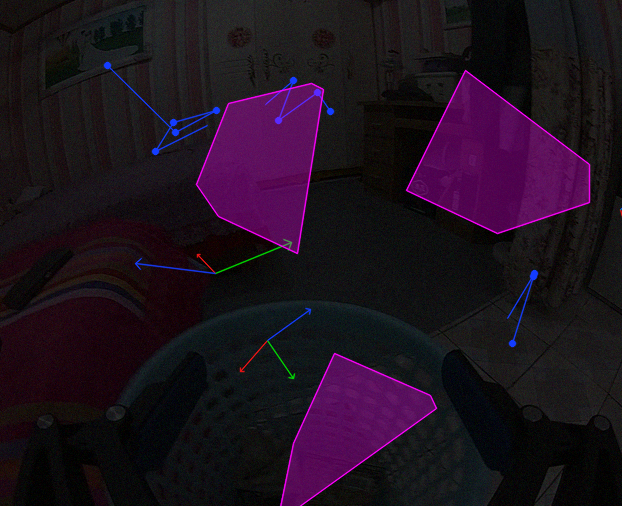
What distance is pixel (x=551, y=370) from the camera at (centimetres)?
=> about 62.5 cm
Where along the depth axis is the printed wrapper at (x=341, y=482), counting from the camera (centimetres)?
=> about 25.0 cm
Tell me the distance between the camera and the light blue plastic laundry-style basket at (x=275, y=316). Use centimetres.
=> about 25.3 cm
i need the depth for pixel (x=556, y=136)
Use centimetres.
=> about 59.9 cm
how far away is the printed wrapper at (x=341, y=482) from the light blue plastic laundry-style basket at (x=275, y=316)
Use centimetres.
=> about 20.9 cm
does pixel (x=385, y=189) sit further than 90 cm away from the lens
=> yes
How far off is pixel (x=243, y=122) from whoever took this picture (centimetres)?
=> about 221.5 cm
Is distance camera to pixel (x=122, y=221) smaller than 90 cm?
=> yes
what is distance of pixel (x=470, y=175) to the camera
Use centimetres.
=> about 132.2 cm
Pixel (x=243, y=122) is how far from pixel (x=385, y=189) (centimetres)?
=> about 128.2 cm
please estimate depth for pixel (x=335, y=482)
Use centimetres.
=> about 25.1 cm
